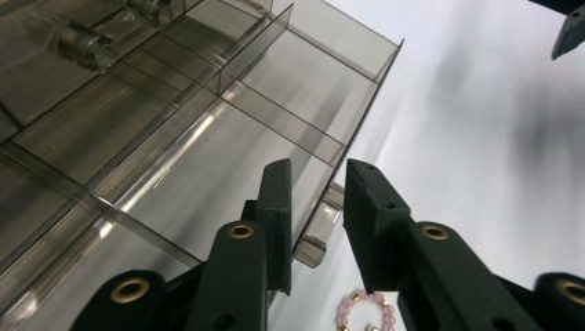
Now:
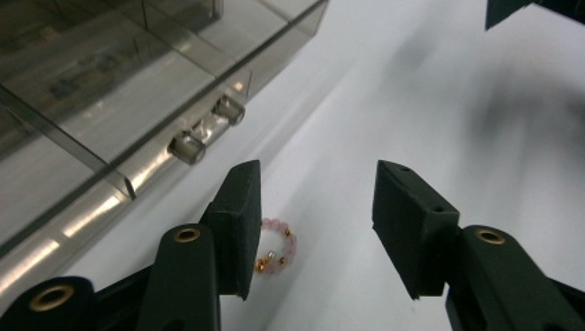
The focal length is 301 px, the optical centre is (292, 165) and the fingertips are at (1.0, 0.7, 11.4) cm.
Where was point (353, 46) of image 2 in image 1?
[397, 75]
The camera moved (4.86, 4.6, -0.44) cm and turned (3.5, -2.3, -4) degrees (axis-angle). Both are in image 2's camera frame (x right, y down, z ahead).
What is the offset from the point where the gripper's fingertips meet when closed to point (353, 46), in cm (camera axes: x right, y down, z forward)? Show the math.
Match in image 1: (397, 75)
Lens distortion: small
With the camera's turn undone = (397, 75) rotated by (-3.5, 2.3, 4) degrees = (414, 101)
Parallax in x = 414 - 353 = 61 px
Pixels from centre = 414 - 292 = 122 px
Depth = (focal length * move right - pixels from centre * move ahead) / parallax = (301 * 4.86 - 122 * (-0.44)) / 61 = (1462.86 - (-53.68)) / 61 = 1516.54 / 61 = 24.9 cm
Right of the camera = (x - centre x) * depth / focal length = (353 - 292) * 24.9 / 301 = 5.0 cm
Down from the camera = (y - centre y) * depth / focal length = (46 - 165) * 24.9 / 301 = -9.8 cm
From the fingertips = (right, down, depth) - fingertips = (5.0, -9.8, 24.9) - (1.0, 0.7, 11.4) = (4.0, -10.5, 13.5) cm
If I closed now, would that point be between the fingertips? no
